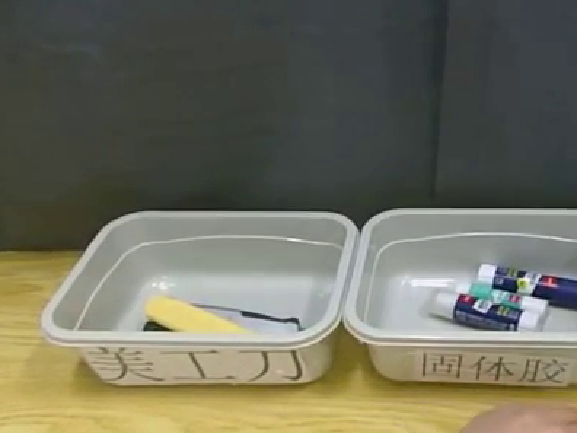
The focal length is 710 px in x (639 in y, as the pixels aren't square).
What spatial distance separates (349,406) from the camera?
1.825 ft

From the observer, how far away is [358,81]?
55.3cm

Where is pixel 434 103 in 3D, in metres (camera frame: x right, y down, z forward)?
(0.116, -0.100, 0.556)

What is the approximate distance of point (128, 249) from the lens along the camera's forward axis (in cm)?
66.3

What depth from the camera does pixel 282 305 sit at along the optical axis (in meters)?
0.645

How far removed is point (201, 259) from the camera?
748mm

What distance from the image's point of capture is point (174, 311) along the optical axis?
633mm

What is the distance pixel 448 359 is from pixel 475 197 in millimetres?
171

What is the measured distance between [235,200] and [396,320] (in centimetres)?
19.3

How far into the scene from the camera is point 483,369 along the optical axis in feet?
1.692

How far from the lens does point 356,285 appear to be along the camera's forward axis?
21.56 inches

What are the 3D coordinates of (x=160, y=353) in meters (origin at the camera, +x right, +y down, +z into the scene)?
(-0.090, 0.112, 0.570)

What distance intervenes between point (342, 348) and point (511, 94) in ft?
0.862

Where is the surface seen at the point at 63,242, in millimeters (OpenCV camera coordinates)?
(-219, 28, 795)

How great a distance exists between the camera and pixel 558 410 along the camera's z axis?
1.403 feet
